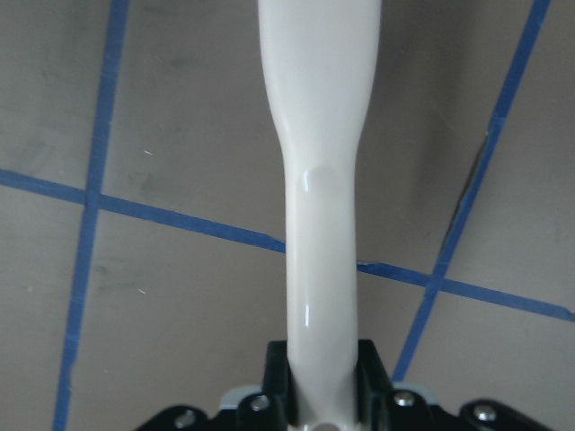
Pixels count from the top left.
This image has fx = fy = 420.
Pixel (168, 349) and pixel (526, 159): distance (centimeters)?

27.6 centimeters

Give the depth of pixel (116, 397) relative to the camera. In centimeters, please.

30.7 centimeters

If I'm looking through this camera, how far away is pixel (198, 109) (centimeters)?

25.3 centimeters

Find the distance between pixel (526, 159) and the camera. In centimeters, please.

26.9 centimeters

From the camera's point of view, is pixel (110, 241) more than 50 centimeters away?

Nope

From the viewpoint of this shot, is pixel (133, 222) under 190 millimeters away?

Nope

